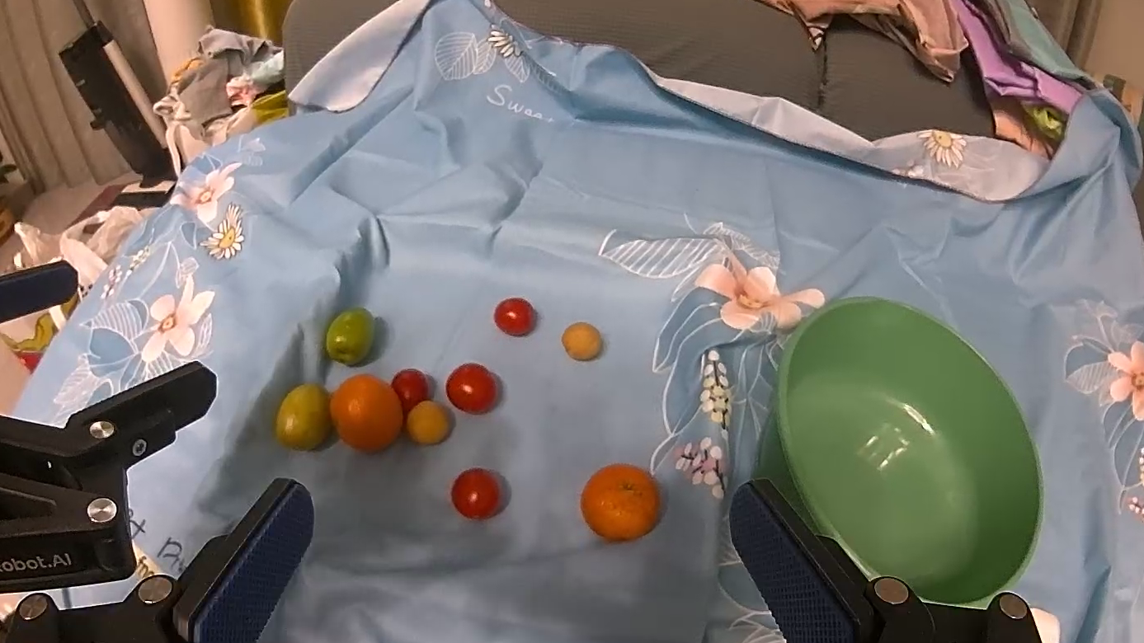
Operator: Which is it in the photo: is the green bowl at pixel x=897, y=442 to the left or to the right of the red tomato at pixel x=472, y=390?
Robot: right
Operator: Is the red tomato at pixel x=472, y=390 narrow enough to fit between gripper fingers opened all the way to 63mm?
Robot: yes
